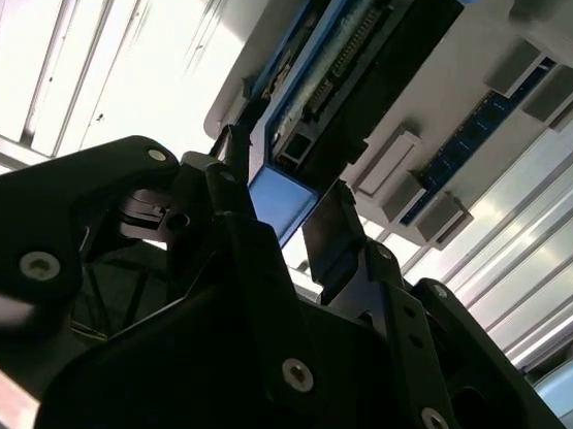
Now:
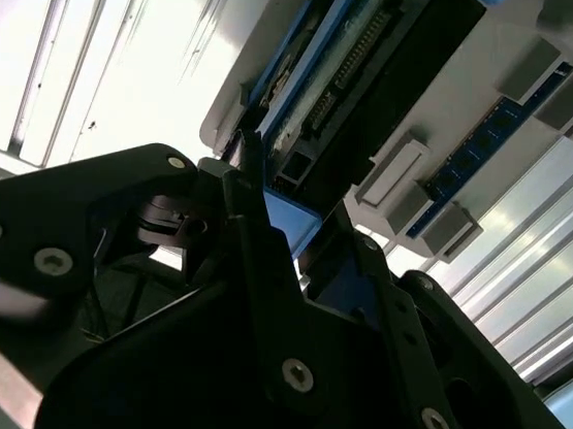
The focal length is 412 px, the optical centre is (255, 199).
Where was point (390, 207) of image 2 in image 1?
[385, 197]
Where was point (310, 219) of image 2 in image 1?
[307, 194]
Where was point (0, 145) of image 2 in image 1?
[13, 137]
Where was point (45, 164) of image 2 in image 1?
[55, 155]
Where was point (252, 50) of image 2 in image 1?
[254, 47]
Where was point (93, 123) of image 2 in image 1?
[101, 115]
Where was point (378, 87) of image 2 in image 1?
[366, 73]
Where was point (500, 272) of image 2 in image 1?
[490, 260]
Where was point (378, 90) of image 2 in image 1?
[366, 76]
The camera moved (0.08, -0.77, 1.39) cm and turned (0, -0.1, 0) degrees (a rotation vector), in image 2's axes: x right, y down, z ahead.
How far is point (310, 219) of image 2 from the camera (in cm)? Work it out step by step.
In image 1: (307, 194)
Lens distortion: small
With the camera's turn undone = (307, 194) rotated by (0, 0.1, 0) degrees = (308, 194)
Shift in y = 194 - 219 = -25 px
Pixels from centre = 194 - 199 = -5 px
Depth = (focal length × move down - pixels from centre × move ahead) / shift = (412 × (-0.77) - (-5) × 1.39) / (-25) = (-317.24 - (-6.95)) / (-25) = -310.29 / (-25) = 12.4 cm
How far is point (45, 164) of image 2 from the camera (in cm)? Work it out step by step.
In image 1: (55, 155)
Lens distortion: small
With the camera's turn undone = (55, 155) rotated by (0, 0.1, 0) degrees = (56, 155)
Shift in x = 56 - 45 = 11 px
Pixels from centre = 56 - 255 = -199 px
Depth = (focal length × move right - pixels from centre × move ahead) / shift = (412 × 0.08 - (-199) × 1.39) / 11 = (32.96 - (-276.61)) / 11 = 309.57 / 11 = 28.1 cm
